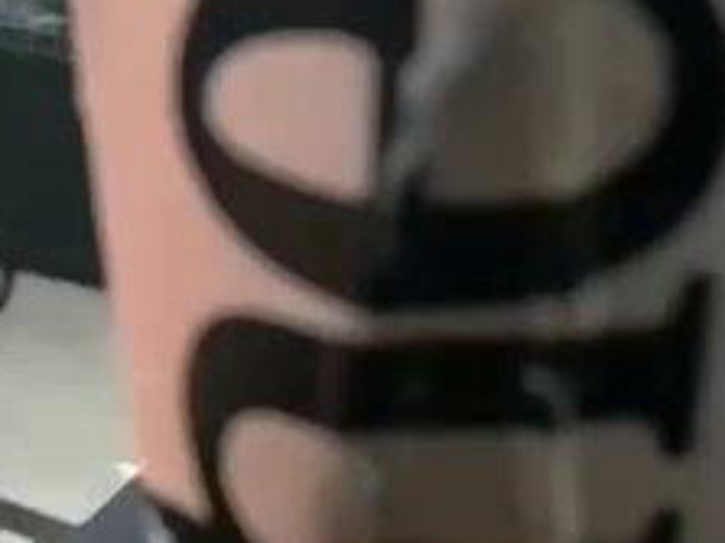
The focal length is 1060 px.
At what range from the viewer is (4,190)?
2557 millimetres

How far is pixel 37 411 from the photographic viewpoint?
2114 mm

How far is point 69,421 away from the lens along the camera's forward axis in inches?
83.21

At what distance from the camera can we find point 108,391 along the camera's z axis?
223.2 cm

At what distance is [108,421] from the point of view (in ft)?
7.022
